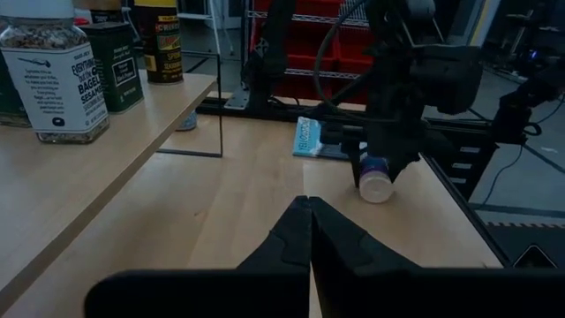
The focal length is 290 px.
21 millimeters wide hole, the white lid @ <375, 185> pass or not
No
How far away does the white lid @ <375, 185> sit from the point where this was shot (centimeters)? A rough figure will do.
42 centimeters
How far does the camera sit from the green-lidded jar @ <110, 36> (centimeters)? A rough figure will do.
27 centimeters
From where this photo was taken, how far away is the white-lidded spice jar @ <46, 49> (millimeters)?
197 millimeters
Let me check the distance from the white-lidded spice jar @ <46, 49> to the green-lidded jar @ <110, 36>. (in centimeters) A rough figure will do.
8 centimeters
